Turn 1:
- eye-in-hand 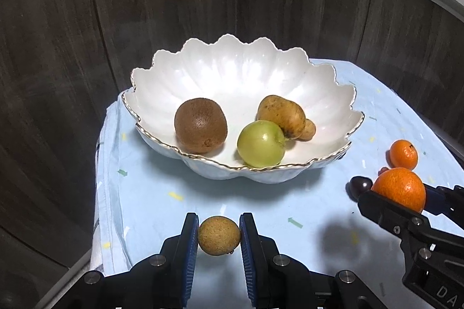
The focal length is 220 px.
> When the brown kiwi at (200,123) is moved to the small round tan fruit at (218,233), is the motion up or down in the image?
down
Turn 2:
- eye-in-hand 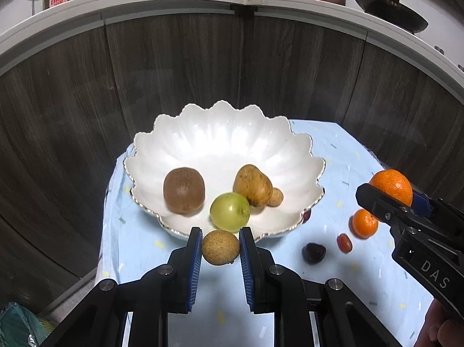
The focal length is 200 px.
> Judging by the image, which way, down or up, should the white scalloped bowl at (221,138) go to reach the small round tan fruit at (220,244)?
down
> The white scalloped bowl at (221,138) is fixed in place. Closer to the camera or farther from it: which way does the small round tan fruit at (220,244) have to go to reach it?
farther
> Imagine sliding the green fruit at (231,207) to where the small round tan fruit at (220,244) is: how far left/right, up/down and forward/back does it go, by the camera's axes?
1.2 cm left, 0.7 cm down and 11.5 cm back
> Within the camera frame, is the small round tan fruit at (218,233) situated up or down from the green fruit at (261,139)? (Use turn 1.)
down
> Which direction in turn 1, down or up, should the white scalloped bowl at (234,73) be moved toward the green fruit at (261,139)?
down
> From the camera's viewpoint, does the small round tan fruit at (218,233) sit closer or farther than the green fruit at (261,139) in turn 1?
closer
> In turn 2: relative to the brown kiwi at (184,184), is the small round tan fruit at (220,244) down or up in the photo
down
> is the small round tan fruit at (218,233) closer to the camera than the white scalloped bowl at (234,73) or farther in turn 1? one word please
closer
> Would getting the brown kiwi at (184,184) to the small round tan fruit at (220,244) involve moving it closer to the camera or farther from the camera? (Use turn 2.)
closer
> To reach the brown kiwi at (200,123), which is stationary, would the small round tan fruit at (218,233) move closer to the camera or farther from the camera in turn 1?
farther
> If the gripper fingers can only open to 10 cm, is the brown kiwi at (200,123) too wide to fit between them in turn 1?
no
